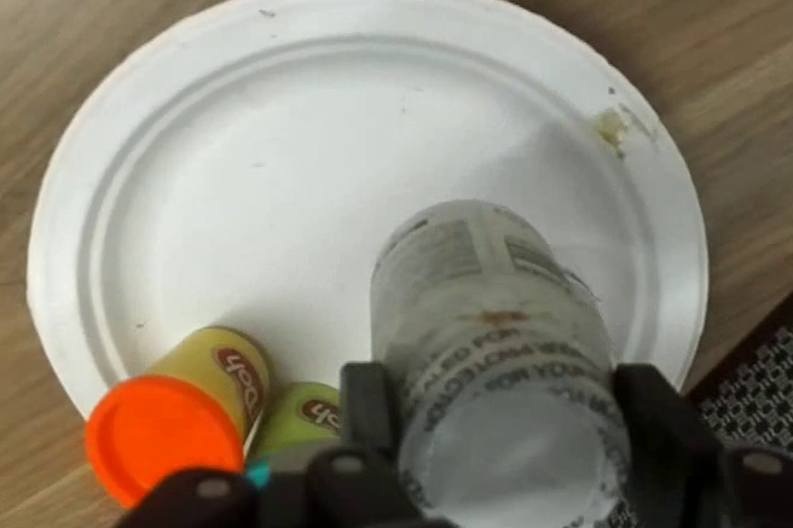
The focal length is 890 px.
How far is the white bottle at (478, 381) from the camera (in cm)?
16.1
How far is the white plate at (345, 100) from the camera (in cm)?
26.9
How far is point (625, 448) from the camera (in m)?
0.150
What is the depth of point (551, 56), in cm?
24.3
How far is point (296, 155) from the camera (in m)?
0.283
